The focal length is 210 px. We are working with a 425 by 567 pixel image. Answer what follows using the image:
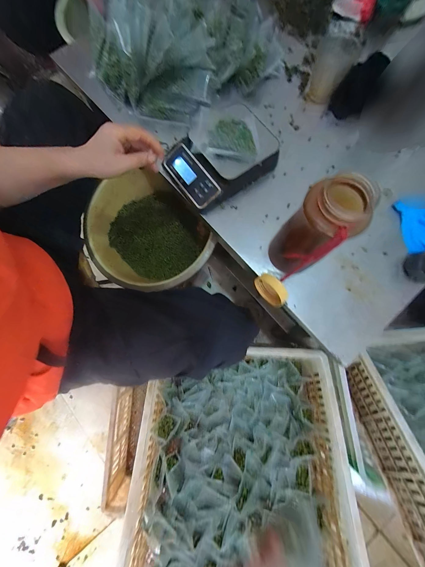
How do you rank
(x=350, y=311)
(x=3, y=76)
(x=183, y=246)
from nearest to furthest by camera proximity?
(x=350, y=311), (x=183, y=246), (x=3, y=76)

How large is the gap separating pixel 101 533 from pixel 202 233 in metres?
1.06

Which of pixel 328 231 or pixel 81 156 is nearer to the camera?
pixel 328 231

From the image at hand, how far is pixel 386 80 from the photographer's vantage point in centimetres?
52.1

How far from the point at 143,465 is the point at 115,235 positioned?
1.902 ft

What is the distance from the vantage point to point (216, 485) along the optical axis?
0.46 meters

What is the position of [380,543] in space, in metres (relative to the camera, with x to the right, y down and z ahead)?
(0.549, 0.846, 0.682)

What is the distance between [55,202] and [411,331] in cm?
98.5

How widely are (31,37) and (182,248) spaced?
804 millimetres

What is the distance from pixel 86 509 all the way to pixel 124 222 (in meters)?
0.97

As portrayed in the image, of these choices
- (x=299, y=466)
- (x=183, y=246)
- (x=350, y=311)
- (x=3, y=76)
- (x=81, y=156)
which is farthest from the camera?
(x=3, y=76)

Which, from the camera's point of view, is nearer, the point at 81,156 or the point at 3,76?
the point at 81,156

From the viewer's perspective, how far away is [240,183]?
1.430 ft

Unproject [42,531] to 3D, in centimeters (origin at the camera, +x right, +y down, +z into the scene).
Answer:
(-56.6, 82.8, 69.7)

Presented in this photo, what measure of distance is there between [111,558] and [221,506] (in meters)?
0.60

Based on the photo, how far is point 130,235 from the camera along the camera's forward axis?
2.070 feet

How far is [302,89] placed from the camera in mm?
534

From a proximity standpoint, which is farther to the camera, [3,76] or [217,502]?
[3,76]

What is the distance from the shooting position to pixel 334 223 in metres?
0.26

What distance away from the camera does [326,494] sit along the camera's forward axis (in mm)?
476

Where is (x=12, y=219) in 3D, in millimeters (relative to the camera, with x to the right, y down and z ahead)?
(-401, -128, 419)

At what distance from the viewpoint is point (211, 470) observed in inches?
18.68

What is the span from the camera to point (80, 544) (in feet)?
2.29
